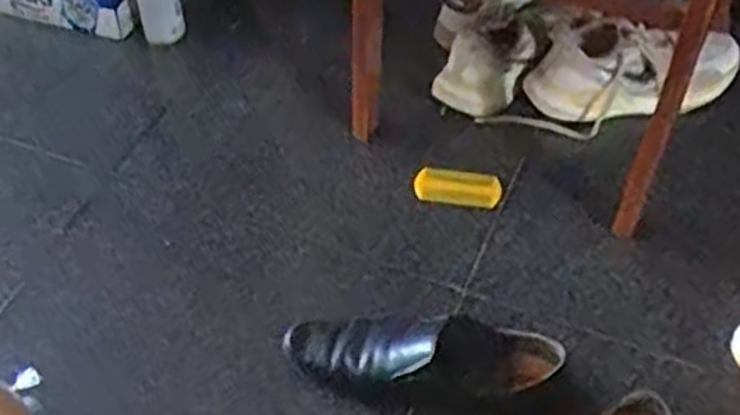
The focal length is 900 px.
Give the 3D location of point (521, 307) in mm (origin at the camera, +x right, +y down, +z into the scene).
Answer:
(175, 117, 1073)

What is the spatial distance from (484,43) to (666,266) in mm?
396

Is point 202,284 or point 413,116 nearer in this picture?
point 202,284

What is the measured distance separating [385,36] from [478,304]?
393 mm

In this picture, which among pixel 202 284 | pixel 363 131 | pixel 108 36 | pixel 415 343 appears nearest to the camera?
pixel 415 343

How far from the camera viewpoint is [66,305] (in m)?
1.068

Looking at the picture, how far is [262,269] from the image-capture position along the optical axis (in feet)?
3.610

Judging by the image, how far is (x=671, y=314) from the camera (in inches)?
41.36

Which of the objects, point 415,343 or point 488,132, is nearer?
point 415,343

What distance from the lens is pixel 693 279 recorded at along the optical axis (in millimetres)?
1071

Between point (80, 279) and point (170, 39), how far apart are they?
0.547 m

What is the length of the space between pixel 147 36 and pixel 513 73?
24.14 inches

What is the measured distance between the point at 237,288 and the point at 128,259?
0.148 metres

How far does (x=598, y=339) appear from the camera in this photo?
104.6 cm

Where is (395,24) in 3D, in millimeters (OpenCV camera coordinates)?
(32, -245, 1218)

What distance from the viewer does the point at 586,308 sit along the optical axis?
1071 millimetres

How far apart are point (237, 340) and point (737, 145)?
2.315 ft

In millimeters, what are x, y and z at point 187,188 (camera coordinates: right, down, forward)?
(-248, -26, 1197)

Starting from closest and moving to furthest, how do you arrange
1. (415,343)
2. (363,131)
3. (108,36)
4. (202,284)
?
(415,343) < (202,284) < (363,131) < (108,36)

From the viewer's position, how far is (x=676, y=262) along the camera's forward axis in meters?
1.087

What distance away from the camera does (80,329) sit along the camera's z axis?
104.1 cm

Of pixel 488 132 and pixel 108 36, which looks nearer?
pixel 488 132

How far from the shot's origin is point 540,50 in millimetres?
1290
